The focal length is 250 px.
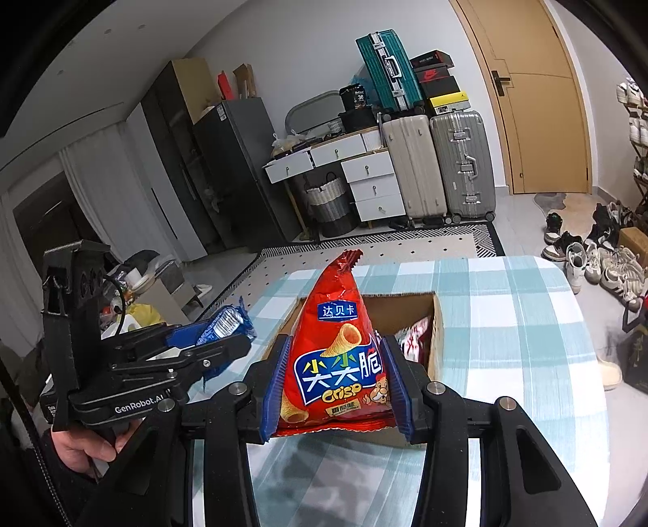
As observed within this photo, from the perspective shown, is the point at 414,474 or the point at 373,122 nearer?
the point at 414,474

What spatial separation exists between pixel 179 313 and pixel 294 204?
4.233 feet

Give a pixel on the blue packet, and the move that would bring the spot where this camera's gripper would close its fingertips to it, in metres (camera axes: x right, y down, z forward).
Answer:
[225,324], offset (-0.081, -0.005, 0.038)

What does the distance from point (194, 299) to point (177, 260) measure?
1632mm

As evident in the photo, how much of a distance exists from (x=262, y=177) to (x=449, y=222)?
151.1 cm

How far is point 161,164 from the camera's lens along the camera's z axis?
6.896 feet

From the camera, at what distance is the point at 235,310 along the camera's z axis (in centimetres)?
17.8

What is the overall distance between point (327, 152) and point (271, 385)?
69.59 inches

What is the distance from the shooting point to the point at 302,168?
1.680 m

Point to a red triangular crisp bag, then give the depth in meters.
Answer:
[340,357], 0.098 meters

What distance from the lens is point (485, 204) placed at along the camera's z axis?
1369 mm

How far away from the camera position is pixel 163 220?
2612 millimetres

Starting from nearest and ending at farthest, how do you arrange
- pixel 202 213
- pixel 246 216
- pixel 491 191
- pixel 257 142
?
pixel 491 191 < pixel 257 142 < pixel 246 216 < pixel 202 213

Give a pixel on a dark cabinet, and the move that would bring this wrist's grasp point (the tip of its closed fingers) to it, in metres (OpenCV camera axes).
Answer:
(239, 170), offset (-0.816, -0.968, 1.724)

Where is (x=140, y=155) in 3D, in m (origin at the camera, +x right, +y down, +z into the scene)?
(-2.466, -1.576, 2.103)

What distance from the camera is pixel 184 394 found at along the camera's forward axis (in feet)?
0.376

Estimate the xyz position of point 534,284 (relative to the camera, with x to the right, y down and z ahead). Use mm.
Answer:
(349, 7, 333)

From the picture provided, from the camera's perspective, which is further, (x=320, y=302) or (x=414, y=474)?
(x=414, y=474)

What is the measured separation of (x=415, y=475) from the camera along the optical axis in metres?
0.193

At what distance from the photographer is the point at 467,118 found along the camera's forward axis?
1.086 m
